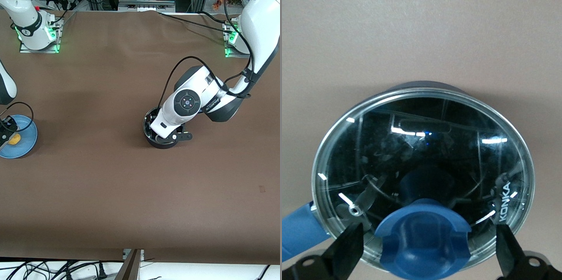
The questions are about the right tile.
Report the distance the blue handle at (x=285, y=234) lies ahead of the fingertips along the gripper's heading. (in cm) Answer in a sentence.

The gripper's remaining advance to be level with the blue handle at (x=285, y=234) is 2.2 centimeters.

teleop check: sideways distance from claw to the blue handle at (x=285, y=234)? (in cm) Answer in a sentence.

To be in line with the blue handle at (x=285, y=234), the fingertips should slide 12.3 centimeters left.

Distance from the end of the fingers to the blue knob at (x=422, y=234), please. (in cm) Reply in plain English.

Straight-line range from the fingertips to the blue knob at (x=422, y=234): 2.6 centimeters.

